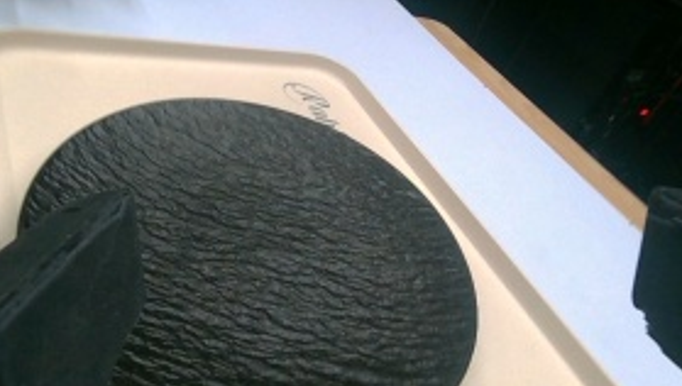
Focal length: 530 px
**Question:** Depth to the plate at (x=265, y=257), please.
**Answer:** Depth: 0.251 m.

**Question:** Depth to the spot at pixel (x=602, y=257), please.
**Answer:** Depth: 0.389 m.

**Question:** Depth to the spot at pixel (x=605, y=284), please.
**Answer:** Depth: 0.364 m.

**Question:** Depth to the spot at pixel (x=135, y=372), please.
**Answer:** Depth: 0.183 m.

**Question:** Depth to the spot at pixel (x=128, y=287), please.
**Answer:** Depth: 0.082 m.

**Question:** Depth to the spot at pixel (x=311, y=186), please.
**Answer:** Depth: 0.298 m.

